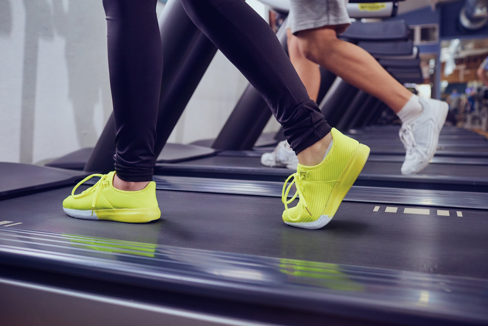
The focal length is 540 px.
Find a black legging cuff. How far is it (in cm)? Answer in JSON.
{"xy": [314, 137], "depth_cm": 124.0}
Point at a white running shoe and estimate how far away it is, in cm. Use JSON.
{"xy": [422, 135], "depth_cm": 178.6}
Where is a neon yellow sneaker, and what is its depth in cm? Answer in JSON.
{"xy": [324, 184], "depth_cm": 126.0}
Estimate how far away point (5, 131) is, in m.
2.201
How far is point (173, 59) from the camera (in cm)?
188.9
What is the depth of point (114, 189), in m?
1.344
